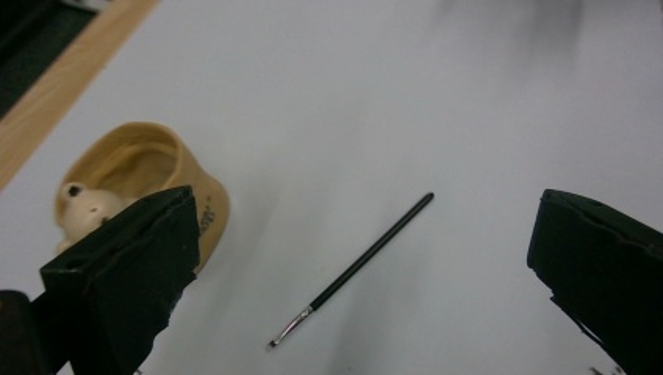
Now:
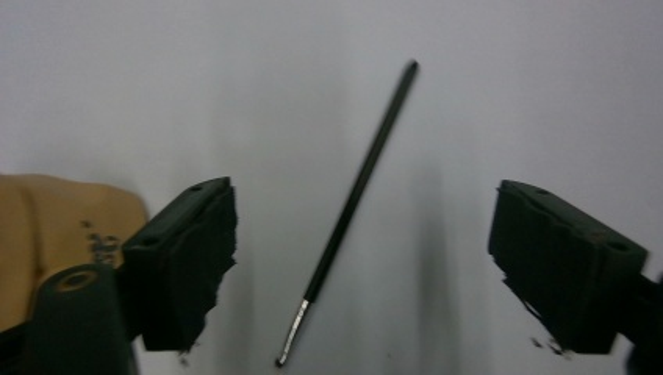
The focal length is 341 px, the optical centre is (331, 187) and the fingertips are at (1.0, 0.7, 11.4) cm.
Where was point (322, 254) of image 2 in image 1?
[338, 276]
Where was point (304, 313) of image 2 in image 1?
[305, 316]
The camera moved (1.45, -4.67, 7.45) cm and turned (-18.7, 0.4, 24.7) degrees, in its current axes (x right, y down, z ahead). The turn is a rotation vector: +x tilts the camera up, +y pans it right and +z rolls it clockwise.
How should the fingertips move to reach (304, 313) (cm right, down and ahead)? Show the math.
Match in image 1: (305, 316)
Lens distortion: small
Without the rotation = (305, 316) rotated by (18.7, -0.4, -24.7) degrees = (334, 202)
Disparity in y = 202 - 313 = -111 px
Pixels from centre = 202 - 187 = 15 px
Depth = (focal length × move down - pixels from centre × move ahead) / disparity = (341 × (-4.67) - 15 × 7.45) / (-111) = (-1592.47 - 111.75) / (-111) = -1704.22 / (-111) = 15.4 cm
Right of the camera = (x - centre x) × depth / focal length = (304 - 331) × 15.4 / 341 = -1.2 cm
Down from the camera = (y - centre y) × depth / focal length = (313 - 187) × 15.4 / 341 = 5.7 cm
Offset = (right, down, depth) - fingertips = (-1.2, 5.7, 15.4) - (1.0, 0.7, 11.4) = (-2.2, 5.0, 4.0) cm
Between the fingers? no
